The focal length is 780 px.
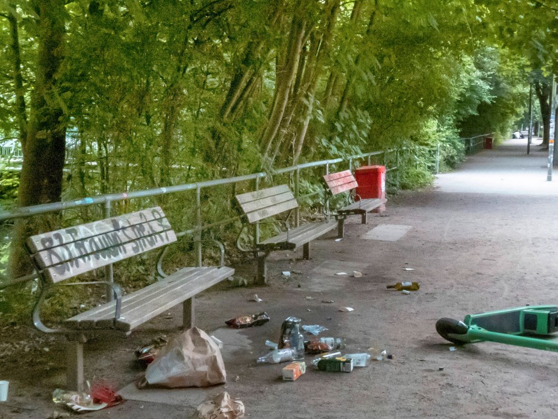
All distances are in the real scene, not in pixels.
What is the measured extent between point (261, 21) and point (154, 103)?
1.79 metres

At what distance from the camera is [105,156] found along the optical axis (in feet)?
24.7

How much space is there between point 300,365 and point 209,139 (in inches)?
173

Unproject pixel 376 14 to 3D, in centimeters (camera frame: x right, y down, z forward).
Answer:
(189, -377, 1538)

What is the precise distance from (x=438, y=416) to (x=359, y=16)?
35.8ft

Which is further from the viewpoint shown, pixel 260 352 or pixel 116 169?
pixel 116 169

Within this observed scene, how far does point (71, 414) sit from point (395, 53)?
43.7ft

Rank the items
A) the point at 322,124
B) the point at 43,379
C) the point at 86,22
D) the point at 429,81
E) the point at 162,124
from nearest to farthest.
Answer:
the point at 43,379 → the point at 86,22 → the point at 162,124 → the point at 322,124 → the point at 429,81

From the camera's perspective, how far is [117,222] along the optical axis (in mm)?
5916

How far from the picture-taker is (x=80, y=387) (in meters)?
4.91

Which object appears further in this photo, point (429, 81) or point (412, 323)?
point (429, 81)

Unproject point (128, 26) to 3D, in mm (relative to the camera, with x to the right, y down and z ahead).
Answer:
(-1385, -1684, 7203)

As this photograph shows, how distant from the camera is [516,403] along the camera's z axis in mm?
4873

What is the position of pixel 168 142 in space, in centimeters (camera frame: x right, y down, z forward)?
(-119, -72, 840)

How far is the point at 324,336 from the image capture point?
642cm

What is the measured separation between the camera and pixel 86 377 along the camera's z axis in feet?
17.3

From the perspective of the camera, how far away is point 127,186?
7.77 metres

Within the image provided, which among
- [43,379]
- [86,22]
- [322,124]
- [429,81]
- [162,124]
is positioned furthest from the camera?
[429,81]

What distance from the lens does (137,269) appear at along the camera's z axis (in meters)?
7.94

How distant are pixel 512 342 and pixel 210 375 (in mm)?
2322

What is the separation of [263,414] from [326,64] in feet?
29.8

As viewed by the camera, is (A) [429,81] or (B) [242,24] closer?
(B) [242,24]

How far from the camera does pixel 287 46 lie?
36.5 ft
